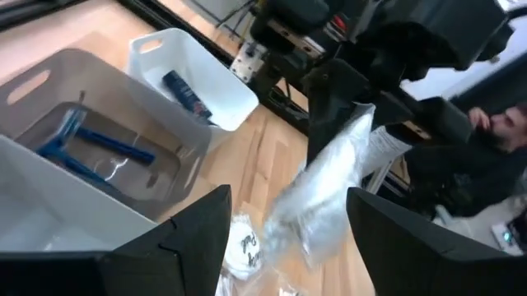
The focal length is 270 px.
Estimate the left/right move needed to align the gripper with the white bin at (202,78). left by 13.3 centimetres
For the gripper to line up with the white bin at (202,78), what vertical move in the end effector's frame is needed? up by 1.2 centimetres
Can you tell how far the white bin at (202,78) is from the camera? 50.6 centimetres
